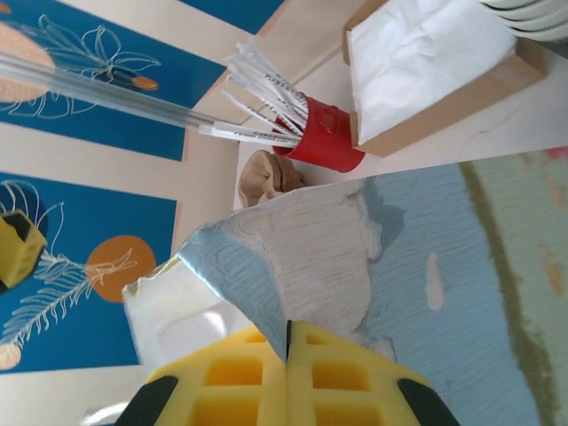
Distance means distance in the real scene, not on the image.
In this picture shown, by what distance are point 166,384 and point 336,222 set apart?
0.079m

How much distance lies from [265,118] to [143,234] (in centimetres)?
51.1

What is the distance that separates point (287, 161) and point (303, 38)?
23.1 centimetres

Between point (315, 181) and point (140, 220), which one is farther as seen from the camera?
point (140, 220)

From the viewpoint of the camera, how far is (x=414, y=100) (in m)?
0.400

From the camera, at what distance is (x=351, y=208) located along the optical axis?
12.9 centimetres

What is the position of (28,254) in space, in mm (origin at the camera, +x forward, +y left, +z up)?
(258, 189, -31)

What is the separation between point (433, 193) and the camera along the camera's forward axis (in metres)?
0.151

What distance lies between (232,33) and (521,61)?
0.486 m

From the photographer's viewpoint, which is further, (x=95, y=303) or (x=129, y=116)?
(x=129, y=116)

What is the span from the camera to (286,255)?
110 millimetres

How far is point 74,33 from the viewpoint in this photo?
660 millimetres

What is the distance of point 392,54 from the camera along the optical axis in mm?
436

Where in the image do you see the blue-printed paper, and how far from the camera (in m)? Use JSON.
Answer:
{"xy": [426, 257], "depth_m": 0.143}

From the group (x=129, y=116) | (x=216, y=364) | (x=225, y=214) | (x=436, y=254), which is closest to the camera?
(x=216, y=364)

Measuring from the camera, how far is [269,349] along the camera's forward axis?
74mm

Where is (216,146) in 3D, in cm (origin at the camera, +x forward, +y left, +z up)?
(101.5, 19.2, 19.2)

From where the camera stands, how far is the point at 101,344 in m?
0.795
